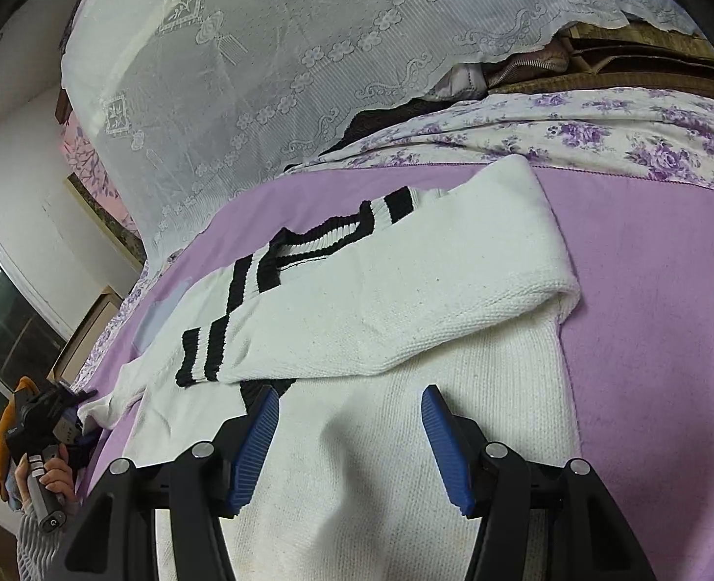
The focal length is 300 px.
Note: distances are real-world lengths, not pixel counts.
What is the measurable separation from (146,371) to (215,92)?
0.635 metres

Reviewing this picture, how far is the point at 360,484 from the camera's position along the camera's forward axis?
107 mm

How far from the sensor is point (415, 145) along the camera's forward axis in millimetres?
358

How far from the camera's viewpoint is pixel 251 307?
0.264m

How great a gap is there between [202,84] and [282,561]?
32.93 inches

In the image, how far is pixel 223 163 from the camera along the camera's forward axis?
0.698 meters

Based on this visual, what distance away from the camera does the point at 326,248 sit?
297 mm

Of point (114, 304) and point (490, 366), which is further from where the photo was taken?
point (114, 304)

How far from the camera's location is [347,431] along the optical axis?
131 millimetres

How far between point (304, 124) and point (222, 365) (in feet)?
1.827

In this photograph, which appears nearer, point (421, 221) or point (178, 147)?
point (421, 221)

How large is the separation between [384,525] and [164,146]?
3.193 feet

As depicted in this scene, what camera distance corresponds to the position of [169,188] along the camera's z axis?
780 millimetres

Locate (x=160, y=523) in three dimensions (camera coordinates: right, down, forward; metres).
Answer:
(-0.137, 0.158, 0.127)

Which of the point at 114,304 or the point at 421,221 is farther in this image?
the point at 114,304

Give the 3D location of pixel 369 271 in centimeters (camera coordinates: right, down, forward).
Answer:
(0.9, -1.3, 20.1)

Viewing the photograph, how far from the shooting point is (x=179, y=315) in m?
0.339

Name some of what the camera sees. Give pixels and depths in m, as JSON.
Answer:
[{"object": "white sweater", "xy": [373, 325], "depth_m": 0.162}]
